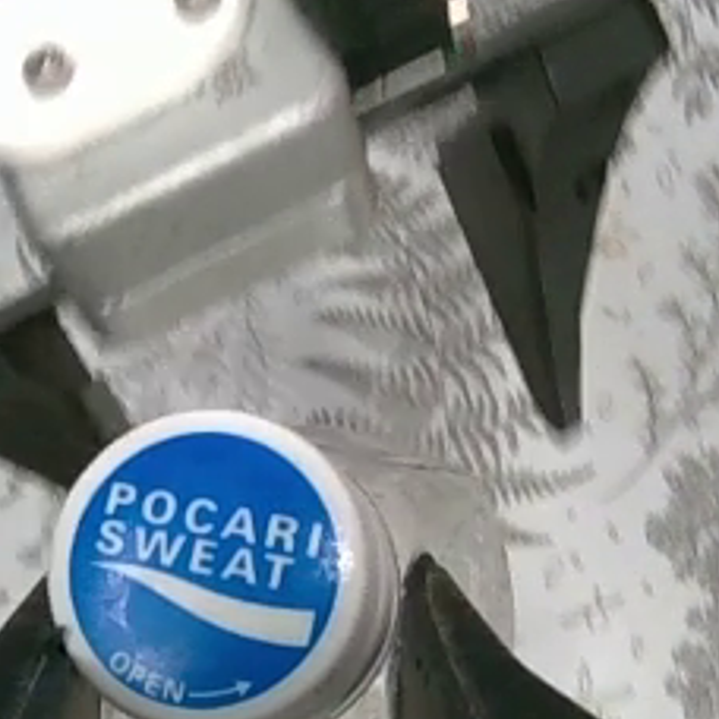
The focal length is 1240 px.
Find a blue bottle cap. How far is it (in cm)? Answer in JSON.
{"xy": [222, 569], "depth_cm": 10.8}
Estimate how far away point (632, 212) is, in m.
0.441
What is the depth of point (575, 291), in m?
0.261
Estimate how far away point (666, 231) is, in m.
0.436
